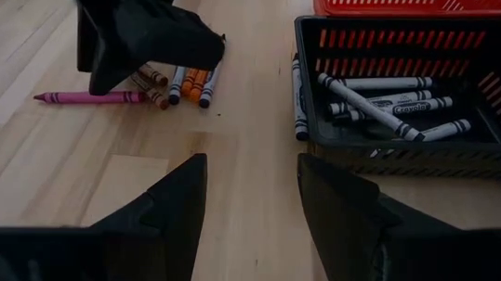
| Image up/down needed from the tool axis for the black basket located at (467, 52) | up |
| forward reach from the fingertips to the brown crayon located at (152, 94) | 0.137 m |
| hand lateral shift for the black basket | right by 0.165 m |
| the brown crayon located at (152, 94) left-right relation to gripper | left |
